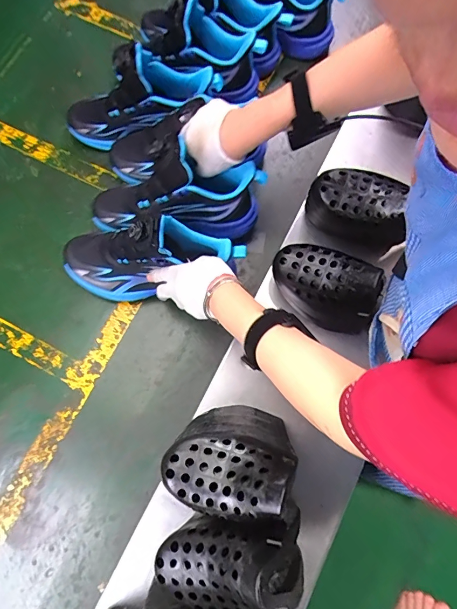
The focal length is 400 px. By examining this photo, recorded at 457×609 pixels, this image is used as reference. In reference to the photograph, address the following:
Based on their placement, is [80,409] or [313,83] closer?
[313,83]

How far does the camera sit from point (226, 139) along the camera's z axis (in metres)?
0.484

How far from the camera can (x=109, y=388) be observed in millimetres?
591

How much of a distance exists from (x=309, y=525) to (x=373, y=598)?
82.2 cm

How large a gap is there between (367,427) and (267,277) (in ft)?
1.198

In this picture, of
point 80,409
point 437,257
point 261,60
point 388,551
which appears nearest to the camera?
point 437,257

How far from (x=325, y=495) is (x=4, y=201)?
69.4cm

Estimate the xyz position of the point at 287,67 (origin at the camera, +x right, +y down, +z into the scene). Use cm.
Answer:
(10.6, -42.6, 71.5)

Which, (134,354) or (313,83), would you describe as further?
(134,354)

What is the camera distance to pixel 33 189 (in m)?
0.695

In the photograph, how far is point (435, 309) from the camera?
0.225 meters

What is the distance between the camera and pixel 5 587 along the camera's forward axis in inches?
21.00

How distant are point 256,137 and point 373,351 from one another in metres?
0.295

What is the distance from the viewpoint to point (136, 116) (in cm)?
62.9

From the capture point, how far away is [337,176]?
1.751 feet

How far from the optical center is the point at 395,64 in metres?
0.410

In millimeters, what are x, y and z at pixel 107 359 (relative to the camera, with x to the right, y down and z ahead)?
(-185, 84, 607)

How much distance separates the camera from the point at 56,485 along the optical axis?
562 mm

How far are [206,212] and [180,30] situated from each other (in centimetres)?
26.0

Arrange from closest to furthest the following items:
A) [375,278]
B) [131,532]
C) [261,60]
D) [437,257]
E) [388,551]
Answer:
[437,257] → [375,278] → [131,532] → [261,60] → [388,551]

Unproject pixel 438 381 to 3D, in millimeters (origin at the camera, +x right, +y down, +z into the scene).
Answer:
(114, 42, 216)

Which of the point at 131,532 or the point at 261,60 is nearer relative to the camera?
the point at 131,532

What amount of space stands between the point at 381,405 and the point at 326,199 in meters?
0.339
